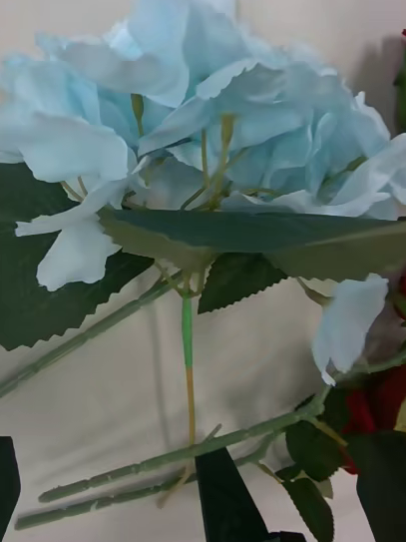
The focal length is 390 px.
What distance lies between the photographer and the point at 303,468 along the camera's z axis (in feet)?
0.88

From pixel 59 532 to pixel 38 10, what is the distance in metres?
0.31

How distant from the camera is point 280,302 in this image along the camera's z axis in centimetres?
23.5

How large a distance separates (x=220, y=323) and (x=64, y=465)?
13.6 cm

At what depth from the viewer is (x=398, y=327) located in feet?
0.89

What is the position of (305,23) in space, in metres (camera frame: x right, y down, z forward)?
(0.046, -0.110, 0.168)

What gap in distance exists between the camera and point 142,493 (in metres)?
0.28

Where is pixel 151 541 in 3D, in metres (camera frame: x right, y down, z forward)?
(-0.040, 0.208, 0.307)

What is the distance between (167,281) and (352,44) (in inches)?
5.66

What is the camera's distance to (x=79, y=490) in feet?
0.83

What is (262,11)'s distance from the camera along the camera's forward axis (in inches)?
6.36

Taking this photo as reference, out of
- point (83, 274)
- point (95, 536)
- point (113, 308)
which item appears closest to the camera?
point (83, 274)

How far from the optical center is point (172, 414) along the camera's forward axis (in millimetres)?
253

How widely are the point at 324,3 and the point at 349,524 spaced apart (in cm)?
42.0

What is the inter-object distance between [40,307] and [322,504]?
21.8 centimetres

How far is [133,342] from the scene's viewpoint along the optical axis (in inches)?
8.66

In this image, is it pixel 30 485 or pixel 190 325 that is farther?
pixel 30 485

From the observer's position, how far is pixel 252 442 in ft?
0.93

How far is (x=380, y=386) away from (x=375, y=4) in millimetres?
213

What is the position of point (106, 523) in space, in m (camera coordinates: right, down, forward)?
(-0.069, 0.181, 0.284)

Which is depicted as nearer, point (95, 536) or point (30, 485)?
point (30, 485)

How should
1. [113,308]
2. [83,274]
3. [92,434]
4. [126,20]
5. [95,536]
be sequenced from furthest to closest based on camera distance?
1. [95,536]
2. [92,434]
3. [113,308]
4. [126,20]
5. [83,274]

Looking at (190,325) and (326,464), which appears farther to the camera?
(326,464)
